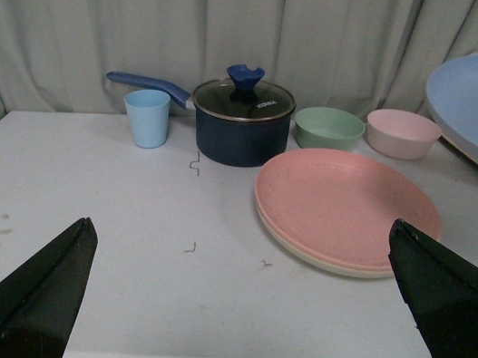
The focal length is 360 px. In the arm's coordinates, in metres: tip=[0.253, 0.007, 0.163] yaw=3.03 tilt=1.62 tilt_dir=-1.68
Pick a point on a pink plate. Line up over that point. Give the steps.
Pink plate: pixel (330, 204)
Going straight down, the gripper lands: below the picture
Error right in the picture ≈ 0.176 m
Error up in the picture ≈ 0.321 m
Picture right, in the arm's axes = (cos(yaw), sin(yaw)) = (cos(3.03), sin(3.03)) = (-0.994, 0.111)
Picture up, in the arm's axes = (-sin(yaw), cos(yaw)) = (-0.111, -0.994)
Move = error right * picture right + error up * picture up = 0.176 * (-0.994, 0.111) + 0.321 * (-0.111, -0.994) = (-0.211, -0.300) m
Goal = tip + move = (0.253, 0.007) + (-0.211, -0.300) = (0.042, -0.293) m
Distance to move = sqrt((-0.211)^2 + (-0.300)^2) = 0.367 m
Lined up already (within 0.02 m)? 0.367 >= 0.02, so no
